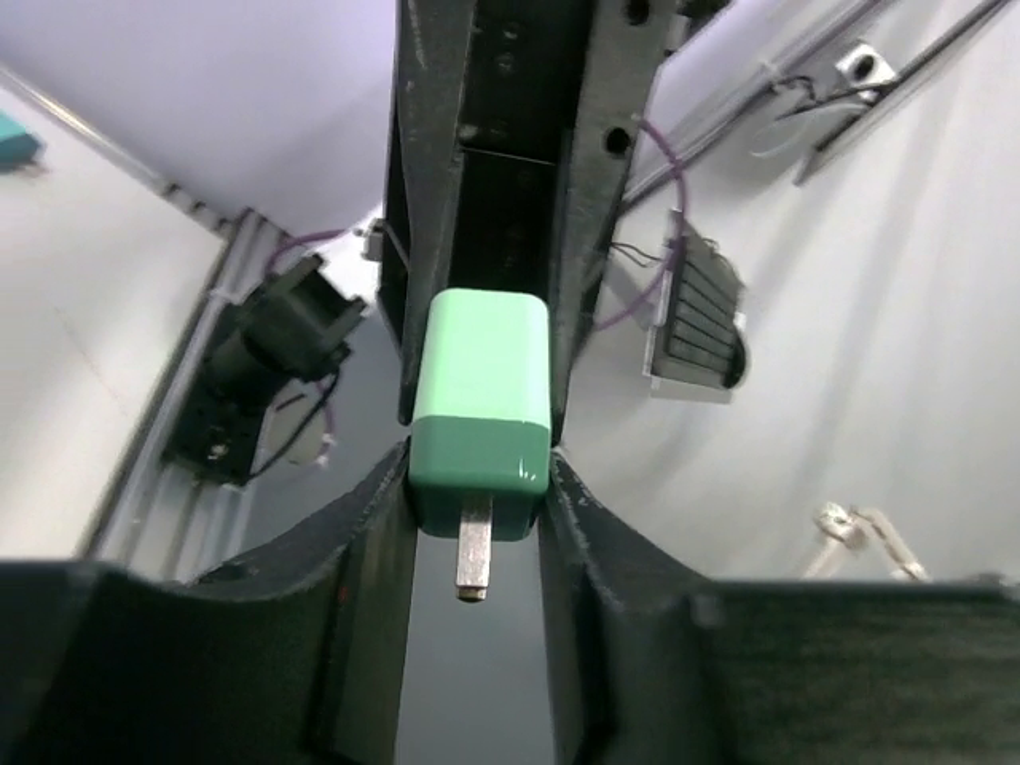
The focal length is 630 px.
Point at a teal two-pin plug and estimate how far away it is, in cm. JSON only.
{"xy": [480, 423], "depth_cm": 12.4}
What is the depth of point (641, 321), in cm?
84.1
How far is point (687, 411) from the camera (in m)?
1.117
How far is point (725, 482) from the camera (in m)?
1.227
